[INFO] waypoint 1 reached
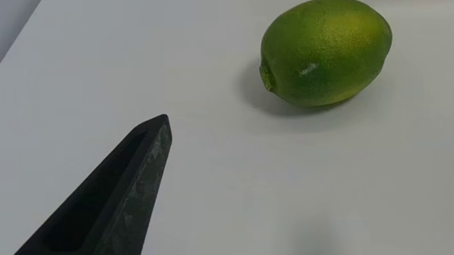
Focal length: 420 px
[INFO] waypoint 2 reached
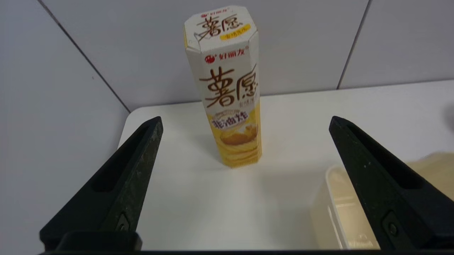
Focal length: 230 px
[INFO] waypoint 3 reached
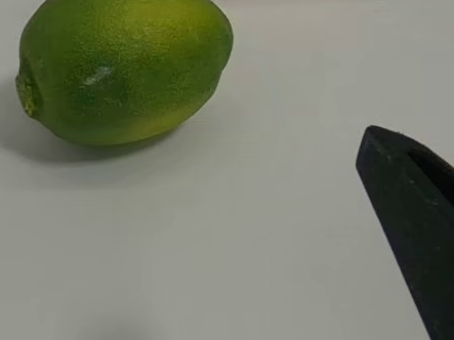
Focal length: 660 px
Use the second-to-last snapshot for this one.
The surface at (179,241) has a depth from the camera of 30.9 centimetres.
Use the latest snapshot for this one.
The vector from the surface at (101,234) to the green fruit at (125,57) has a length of 6.7 centimetres.
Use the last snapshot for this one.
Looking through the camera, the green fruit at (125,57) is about 24.4 centimetres away.
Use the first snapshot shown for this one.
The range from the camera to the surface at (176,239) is 24.8 centimetres.
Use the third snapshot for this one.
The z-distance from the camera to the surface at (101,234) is 24.6 centimetres.
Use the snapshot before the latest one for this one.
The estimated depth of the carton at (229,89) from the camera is 21.1 centimetres.
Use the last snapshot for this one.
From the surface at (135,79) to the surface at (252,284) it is 8.5 centimetres.
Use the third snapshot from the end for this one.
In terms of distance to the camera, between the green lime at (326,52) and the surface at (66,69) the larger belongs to the surface at (66,69).
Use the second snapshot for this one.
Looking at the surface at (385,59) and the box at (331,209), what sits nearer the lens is the box at (331,209).
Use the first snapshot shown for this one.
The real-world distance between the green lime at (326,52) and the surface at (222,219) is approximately 11.8 centimetres.
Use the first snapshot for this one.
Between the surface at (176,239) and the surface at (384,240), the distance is 12.0 centimetres.
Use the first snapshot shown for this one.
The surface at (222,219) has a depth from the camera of 24.9 centimetres.
